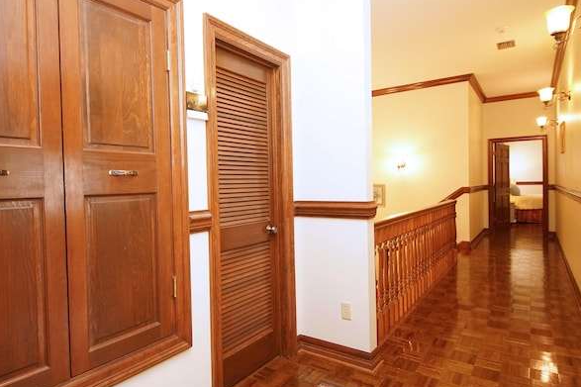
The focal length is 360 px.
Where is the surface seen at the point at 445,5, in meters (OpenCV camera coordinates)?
(1.51, -1.82, 3.42)

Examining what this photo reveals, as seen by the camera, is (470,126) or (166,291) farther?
(470,126)

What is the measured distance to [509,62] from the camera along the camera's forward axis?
5100mm

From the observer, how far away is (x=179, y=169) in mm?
1601

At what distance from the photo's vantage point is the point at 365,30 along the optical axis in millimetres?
2119

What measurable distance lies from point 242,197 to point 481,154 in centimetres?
620

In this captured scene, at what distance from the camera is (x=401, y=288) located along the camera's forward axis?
2.89m

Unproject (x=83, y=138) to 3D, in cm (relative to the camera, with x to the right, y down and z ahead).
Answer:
(-73, -20, 128)

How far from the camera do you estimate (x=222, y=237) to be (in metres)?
1.97

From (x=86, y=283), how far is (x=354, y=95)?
1679mm

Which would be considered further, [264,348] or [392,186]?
[392,186]

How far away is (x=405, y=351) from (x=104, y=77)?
233 centimetres

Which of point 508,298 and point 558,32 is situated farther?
point 508,298

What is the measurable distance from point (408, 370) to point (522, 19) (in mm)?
3776

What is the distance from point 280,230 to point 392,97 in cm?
481

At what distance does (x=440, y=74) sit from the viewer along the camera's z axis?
18.2ft

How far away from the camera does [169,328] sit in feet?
5.14

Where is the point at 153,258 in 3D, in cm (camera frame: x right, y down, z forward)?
(-57, 27, 151)

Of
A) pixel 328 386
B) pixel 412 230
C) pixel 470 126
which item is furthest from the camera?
pixel 470 126

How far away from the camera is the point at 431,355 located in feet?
7.55

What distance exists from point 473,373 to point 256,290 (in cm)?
137

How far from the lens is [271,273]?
2312 millimetres

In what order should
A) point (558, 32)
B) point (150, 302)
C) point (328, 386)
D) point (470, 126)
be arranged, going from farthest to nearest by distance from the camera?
point (470, 126), point (558, 32), point (328, 386), point (150, 302)
